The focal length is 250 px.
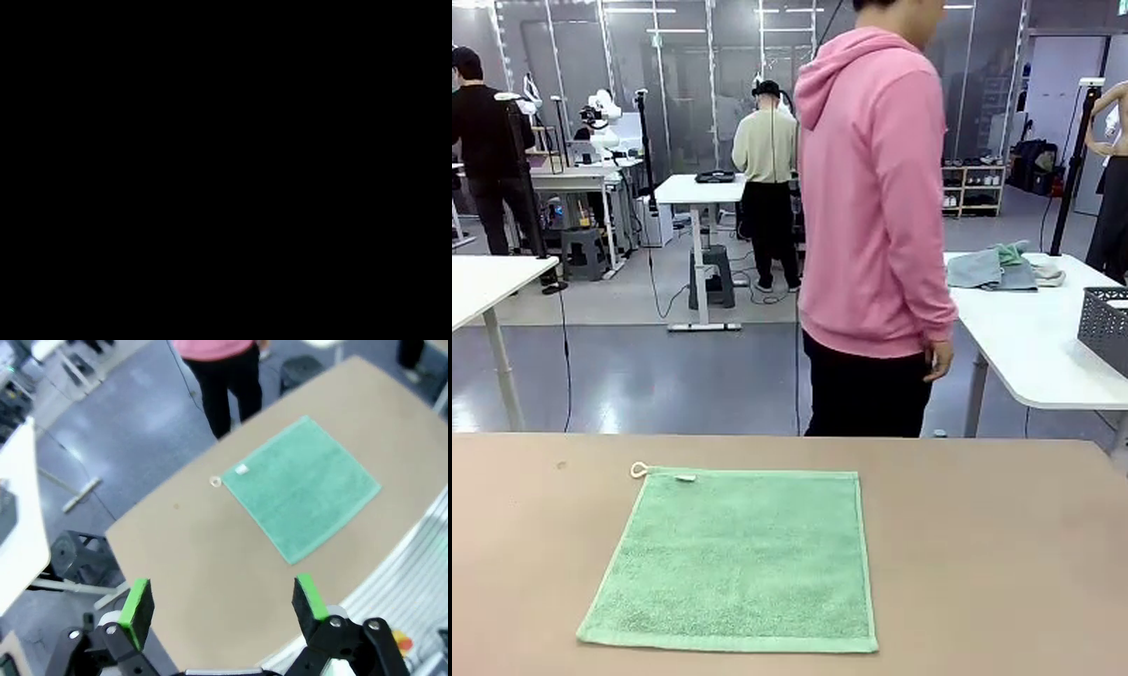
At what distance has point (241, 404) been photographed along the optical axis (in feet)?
4.687

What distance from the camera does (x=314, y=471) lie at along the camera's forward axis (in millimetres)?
690

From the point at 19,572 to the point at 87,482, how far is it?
1417 millimetres

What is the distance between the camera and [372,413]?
2.321 feet

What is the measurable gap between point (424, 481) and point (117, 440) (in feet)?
7.748

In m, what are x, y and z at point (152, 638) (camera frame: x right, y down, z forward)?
(-0.484, 0.848, 1.535)

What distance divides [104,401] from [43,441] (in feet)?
3.445

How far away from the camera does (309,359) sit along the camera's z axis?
1.440 meters

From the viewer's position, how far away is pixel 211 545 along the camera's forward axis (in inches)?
27.32

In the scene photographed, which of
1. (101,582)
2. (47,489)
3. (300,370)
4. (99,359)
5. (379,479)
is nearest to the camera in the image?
(379,479)

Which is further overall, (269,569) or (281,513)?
(281,513)

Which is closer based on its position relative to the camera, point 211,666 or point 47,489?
point 211,666

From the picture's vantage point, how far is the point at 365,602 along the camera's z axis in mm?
654

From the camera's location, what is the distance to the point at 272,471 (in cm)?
72.2

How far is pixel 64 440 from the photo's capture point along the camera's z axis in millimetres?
2477

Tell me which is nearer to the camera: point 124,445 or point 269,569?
point 269,569

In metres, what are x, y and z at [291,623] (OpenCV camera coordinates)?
(0.167, 0.274, 0.572)

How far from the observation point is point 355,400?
2.426 ft

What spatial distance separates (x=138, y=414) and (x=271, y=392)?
1.269 meters

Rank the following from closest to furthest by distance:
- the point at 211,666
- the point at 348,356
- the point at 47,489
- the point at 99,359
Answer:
the point at 211,666, the point at 348,356, the point at 47,489, the point at 99,359

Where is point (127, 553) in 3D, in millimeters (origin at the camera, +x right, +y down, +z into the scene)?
(-300, 127, 751)

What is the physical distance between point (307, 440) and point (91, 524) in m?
1.876

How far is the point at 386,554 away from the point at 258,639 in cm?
39.7
